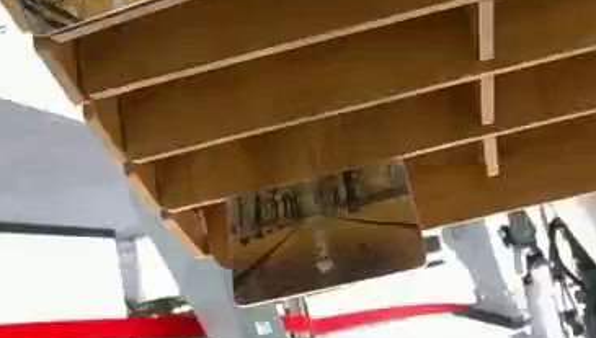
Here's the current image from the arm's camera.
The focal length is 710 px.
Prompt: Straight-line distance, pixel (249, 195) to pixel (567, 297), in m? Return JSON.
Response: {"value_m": 1.981}

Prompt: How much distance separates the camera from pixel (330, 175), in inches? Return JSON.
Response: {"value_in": 9.1}

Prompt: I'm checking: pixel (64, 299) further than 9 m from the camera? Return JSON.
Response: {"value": false}

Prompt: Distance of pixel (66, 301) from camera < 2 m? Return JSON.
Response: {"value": false}

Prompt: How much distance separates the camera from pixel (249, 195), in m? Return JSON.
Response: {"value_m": 0.235}

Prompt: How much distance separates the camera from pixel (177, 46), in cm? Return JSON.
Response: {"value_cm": 18.8}

